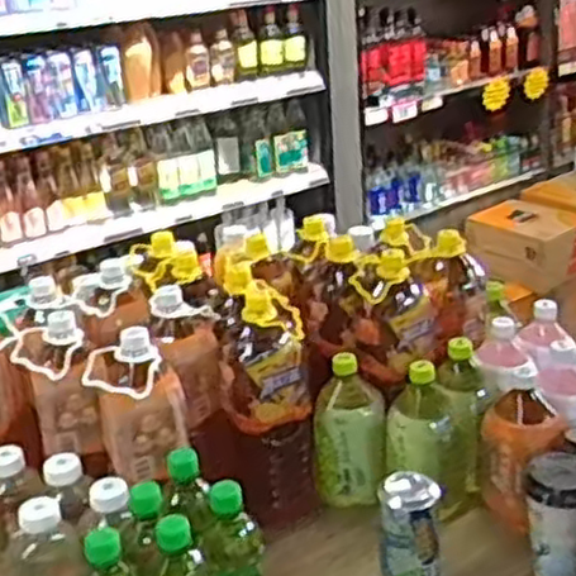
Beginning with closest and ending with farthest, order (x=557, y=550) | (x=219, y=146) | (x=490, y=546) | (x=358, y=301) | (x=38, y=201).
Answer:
1. (x=557, y=550)
2. (x=490, y=546)
3. (x=358, y=301)
4. (x=38, y=201)
5. (x=219, y=146)

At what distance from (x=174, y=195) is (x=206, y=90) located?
1.084 ft

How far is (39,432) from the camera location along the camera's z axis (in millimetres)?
1132

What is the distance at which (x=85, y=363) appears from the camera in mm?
1068

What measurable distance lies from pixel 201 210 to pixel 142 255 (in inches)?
57.40

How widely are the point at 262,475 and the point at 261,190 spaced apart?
6.174 feet

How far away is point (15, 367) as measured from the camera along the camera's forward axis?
113.0 cm

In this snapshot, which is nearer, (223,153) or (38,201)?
(38,201)

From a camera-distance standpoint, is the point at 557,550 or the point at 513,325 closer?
the point at 557,550

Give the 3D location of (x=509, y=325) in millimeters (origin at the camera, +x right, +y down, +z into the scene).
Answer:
(302, 52, 1227)

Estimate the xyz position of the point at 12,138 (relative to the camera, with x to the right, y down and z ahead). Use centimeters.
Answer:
(-71.2, -38.7, 236.8)

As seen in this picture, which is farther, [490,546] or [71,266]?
[71,266]

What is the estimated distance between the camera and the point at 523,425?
1.113 metres

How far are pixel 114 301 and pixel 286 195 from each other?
70.06 inches

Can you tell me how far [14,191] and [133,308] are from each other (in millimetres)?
1330

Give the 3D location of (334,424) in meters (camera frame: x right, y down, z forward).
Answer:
(0.062, 0.179, 1.200)

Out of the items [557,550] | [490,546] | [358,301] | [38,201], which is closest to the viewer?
[557,550]

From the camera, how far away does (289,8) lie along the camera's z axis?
2.738 m

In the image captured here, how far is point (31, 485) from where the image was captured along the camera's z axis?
1.083 metres

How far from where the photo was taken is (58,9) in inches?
92.31

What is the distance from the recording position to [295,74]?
286.4 centimetres

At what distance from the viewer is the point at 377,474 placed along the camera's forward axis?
1.211 m

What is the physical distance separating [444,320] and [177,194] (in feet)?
5.176
